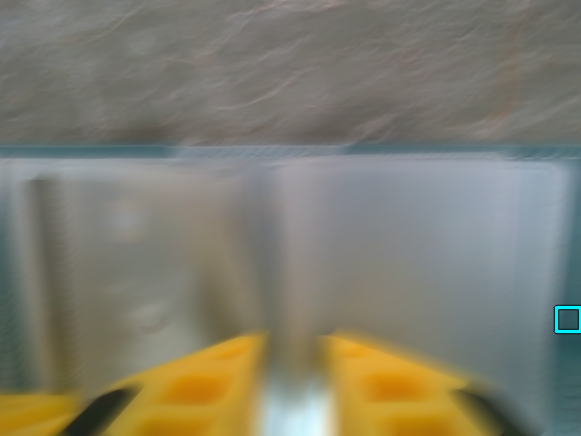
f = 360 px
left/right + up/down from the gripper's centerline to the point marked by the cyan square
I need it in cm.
Right by 6 centimeters; up by 2 centimeters.
